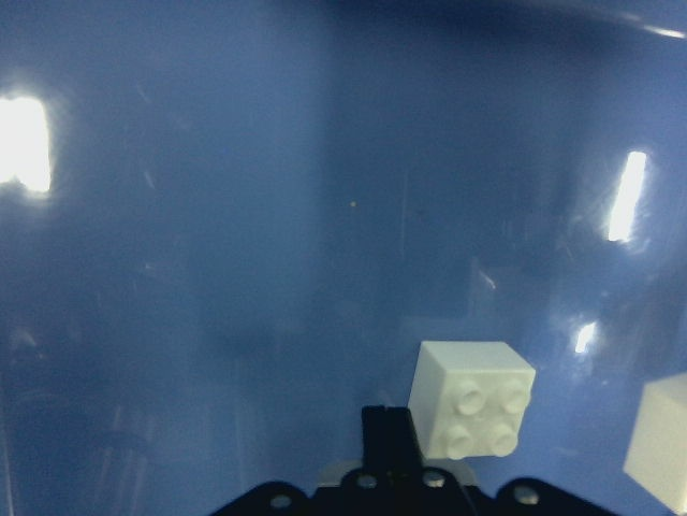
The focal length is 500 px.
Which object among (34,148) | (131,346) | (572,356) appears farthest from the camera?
(572,356)

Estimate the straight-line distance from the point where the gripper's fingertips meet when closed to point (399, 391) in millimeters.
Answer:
18

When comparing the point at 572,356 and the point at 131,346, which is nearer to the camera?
the point at 131,346

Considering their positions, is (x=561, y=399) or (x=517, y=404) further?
(x=561, y=399)

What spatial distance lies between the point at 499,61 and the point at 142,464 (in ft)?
0.531

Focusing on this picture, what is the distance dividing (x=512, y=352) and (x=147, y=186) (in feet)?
0.404

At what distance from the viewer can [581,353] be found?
0.613 feet

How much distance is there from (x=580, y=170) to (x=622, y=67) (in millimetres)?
33

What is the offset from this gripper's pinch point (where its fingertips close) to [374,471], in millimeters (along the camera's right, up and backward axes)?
(-6, 8, 43)

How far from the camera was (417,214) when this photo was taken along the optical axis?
0.497 feet

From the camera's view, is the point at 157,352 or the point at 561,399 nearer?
the point at 157,352

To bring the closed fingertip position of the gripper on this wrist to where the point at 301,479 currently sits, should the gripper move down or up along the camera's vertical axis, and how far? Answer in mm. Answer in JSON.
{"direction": "down", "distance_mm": 19}

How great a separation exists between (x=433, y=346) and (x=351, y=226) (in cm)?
5.0

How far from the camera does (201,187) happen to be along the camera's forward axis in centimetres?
13.2

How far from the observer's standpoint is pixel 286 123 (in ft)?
0.436

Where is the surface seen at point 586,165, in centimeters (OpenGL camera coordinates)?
(7.8, 3.1, -16.1)

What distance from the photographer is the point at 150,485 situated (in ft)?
0.518

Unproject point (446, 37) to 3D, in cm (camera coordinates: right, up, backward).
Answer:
(2.7, 6.1, -13.7)

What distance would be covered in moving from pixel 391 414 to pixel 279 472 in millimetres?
48

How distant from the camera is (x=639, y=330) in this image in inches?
7.51

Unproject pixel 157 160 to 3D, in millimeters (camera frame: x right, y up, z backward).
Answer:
(-48, 25, -127)

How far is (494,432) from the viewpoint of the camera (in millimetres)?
158

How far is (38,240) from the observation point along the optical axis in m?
0.126

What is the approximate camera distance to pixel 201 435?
0.514 ft

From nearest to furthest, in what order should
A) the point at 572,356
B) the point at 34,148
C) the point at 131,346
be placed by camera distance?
the point at 34,148 < the point at 131,346 < the point at 572,356

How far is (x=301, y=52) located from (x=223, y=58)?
20 millimetres

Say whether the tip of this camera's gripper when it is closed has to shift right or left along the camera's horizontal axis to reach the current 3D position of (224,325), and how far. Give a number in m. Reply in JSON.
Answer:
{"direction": "left", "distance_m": 0.048}
